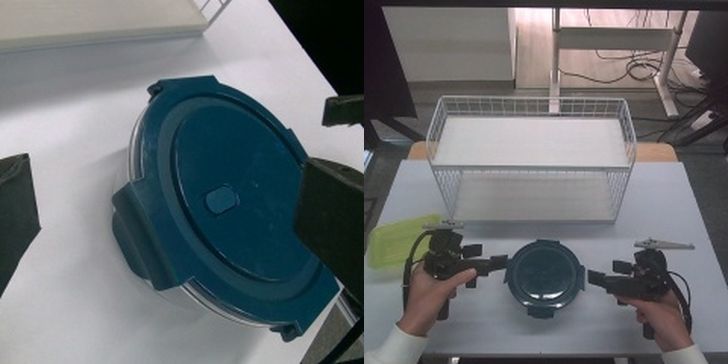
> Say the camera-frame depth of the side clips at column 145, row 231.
about 14.6 cm
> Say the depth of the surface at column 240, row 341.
about 23.0 cm
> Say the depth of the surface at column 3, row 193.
about 8.0 cm
